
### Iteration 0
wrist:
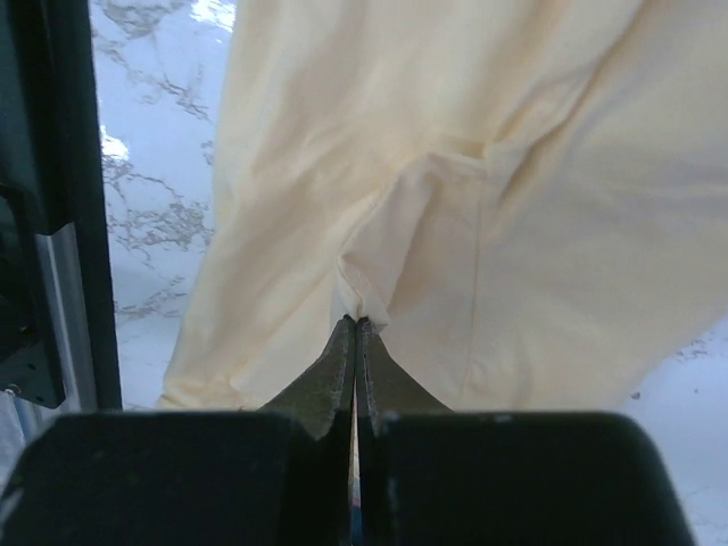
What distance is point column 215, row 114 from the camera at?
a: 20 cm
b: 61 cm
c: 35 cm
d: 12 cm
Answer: a

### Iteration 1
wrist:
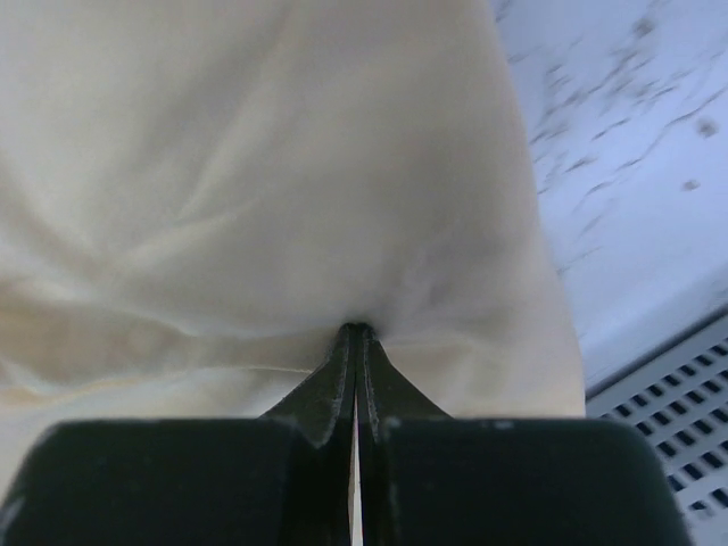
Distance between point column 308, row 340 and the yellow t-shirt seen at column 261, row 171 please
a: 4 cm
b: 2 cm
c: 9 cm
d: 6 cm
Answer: d
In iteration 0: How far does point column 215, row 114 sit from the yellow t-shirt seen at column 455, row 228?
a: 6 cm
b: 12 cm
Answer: b
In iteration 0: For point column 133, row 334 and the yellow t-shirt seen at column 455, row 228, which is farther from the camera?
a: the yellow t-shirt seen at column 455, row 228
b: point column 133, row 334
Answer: b
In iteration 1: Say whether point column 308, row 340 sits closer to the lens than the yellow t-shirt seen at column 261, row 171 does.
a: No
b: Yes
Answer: a
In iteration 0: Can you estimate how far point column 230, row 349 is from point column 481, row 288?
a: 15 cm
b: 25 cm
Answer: a
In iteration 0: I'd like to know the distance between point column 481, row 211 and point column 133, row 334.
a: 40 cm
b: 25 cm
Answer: b
